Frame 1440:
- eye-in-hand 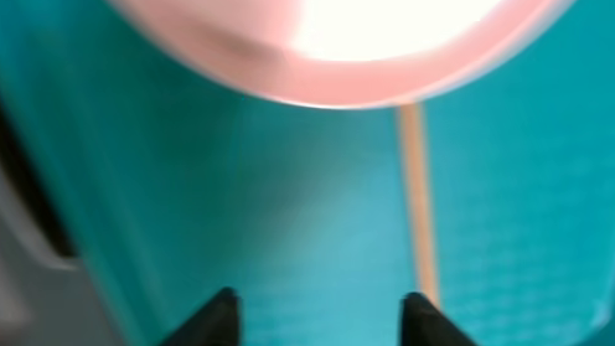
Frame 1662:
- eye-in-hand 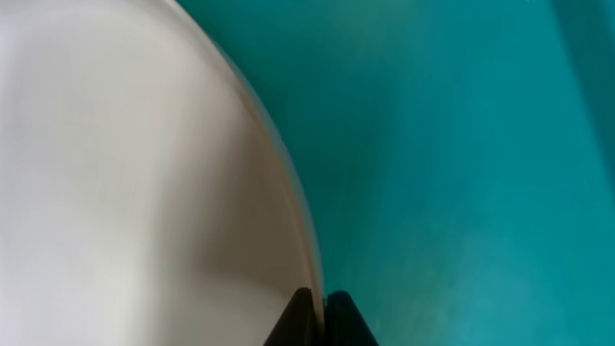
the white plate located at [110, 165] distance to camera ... 4.2 inches
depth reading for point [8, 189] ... 4.5 inches
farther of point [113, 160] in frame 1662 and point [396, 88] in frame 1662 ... Point [396, 88] in frame 1662
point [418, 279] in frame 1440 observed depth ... 9.2 inches
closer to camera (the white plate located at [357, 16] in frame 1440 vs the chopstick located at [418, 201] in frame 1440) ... The white plate
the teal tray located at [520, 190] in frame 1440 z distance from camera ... 8.2 inches
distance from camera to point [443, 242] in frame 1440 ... 8.7 inches
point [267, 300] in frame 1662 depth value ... 4.1 inches
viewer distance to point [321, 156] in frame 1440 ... 7.6 inches
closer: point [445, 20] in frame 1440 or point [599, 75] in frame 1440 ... Point [445, 20] in frame 1440
